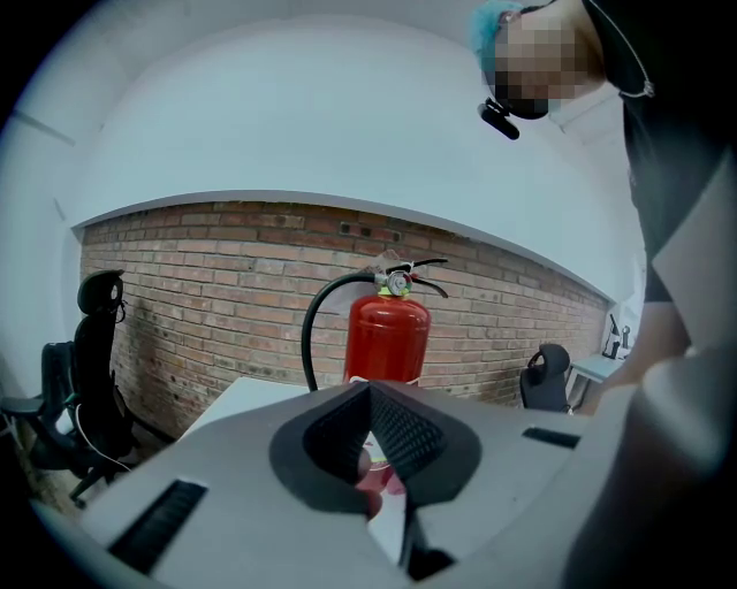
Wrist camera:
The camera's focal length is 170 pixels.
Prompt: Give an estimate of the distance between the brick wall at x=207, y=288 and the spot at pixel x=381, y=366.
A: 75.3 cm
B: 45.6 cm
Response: A

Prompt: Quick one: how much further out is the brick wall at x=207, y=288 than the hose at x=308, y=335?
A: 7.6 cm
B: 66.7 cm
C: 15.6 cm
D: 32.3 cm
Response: D

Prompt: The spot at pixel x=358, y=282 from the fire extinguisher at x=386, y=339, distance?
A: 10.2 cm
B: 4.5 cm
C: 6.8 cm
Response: A

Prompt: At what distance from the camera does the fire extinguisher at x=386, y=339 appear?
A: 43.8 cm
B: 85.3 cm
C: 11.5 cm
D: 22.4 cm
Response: D

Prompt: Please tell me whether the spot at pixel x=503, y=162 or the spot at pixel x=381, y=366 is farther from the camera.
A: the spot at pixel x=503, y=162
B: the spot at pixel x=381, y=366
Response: A

